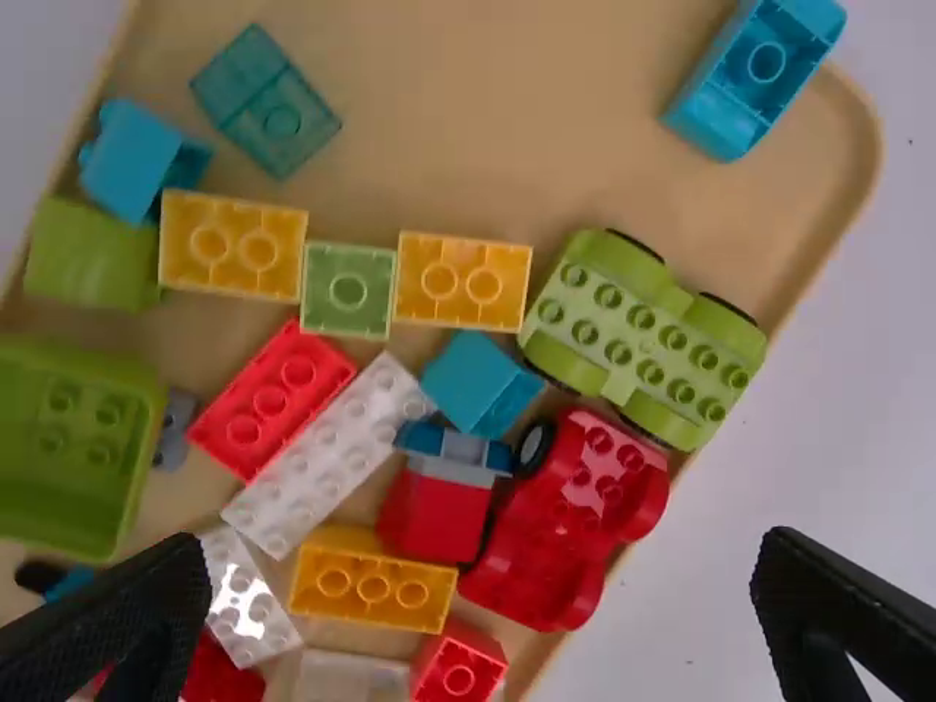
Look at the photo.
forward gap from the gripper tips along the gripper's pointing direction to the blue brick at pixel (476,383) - 5 in.
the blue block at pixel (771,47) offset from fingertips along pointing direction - 6 in.
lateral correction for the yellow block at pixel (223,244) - Left by 4 in.
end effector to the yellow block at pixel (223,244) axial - 5 in.
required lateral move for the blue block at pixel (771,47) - Right.
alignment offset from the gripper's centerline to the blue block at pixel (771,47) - Right by 4 in, then up by 3 in.
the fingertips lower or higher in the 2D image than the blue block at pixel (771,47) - Lower.
